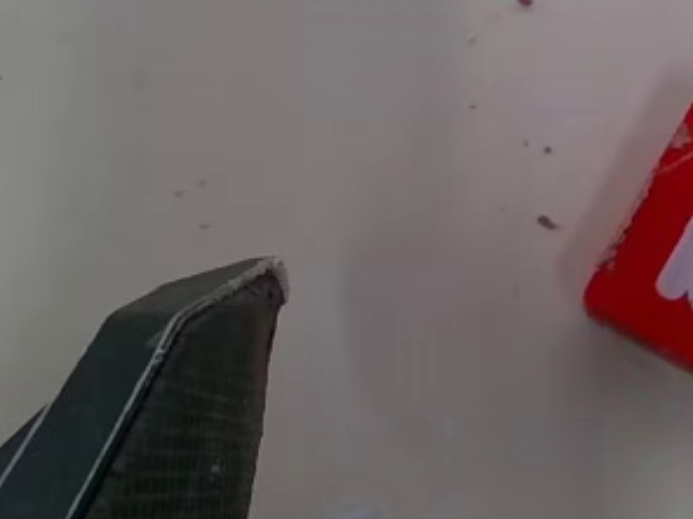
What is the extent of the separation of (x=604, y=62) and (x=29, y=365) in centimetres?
7.3

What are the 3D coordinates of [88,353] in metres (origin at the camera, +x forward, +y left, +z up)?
(0.077, 0.021, -0.008)

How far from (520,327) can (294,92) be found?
1.48 inches

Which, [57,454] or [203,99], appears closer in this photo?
[57,454]

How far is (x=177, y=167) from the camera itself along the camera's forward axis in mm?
108

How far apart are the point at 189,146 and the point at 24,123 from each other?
19mm

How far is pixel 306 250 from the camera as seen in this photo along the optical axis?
0.106 metres

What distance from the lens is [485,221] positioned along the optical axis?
10.4 centimetres

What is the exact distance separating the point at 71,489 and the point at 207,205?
0.158 ft

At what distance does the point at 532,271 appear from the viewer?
0.338ft

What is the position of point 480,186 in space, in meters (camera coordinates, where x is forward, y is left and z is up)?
(0.105, -0.016, 0.008)

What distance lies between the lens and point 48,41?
11.2cm

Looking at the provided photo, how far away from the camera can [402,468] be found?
10.1 cm

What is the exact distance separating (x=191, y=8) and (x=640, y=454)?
73 mm

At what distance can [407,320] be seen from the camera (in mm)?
104

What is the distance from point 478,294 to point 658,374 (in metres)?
0.022

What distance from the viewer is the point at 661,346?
0.099 meters

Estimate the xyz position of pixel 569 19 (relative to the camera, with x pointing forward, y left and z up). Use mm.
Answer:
(107, -27, 28)

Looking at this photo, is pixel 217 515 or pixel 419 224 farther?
pixel 419 224

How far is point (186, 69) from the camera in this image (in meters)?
0.110

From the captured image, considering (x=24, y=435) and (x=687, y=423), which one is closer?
(x=24, y=435)
